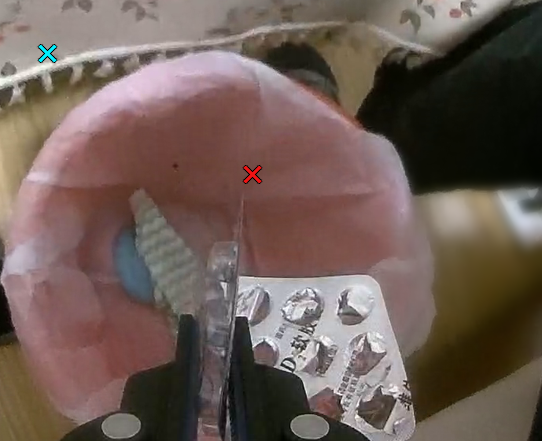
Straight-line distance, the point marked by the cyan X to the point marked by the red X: 23.1 cm.
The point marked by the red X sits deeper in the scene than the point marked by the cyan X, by 17.3 cm.
